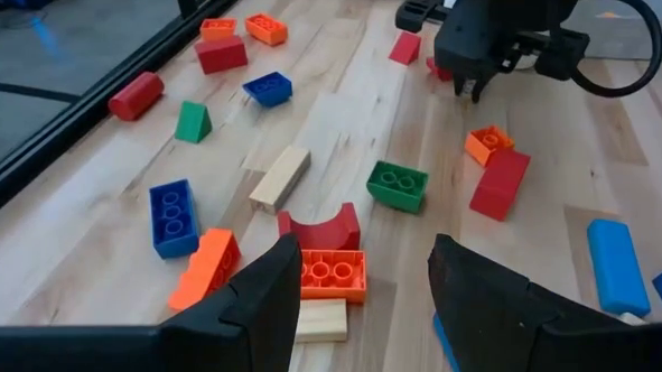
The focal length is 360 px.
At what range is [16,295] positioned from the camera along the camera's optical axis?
0.872 ft

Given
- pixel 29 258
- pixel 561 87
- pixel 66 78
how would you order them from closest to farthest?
pixel 29 258, pixel 561 87, pixel 66 78

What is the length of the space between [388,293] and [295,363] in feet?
0.269

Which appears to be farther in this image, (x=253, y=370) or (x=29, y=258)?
(x=29, y=258)

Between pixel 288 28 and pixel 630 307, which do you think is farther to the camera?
pixel 288 28

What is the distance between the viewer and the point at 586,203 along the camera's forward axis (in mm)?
322

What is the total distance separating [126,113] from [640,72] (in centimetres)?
63.6

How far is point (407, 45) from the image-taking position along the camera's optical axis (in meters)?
0.489

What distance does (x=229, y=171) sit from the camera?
1.162 feet

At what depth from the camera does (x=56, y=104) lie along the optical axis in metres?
1.917

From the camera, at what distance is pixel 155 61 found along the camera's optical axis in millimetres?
485

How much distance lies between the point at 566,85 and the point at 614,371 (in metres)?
0.504

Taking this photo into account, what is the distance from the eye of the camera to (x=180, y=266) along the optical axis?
0.925 feet

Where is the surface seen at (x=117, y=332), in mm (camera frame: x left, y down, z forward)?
(21, 15, 35)

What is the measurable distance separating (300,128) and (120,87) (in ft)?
0.751

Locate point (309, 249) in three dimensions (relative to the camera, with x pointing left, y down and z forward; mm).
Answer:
(16, 49, 279)

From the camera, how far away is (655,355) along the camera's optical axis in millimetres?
39

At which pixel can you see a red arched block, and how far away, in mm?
(318, 229), 297 mm

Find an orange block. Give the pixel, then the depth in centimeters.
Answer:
[333,275], 25.6 centimeters
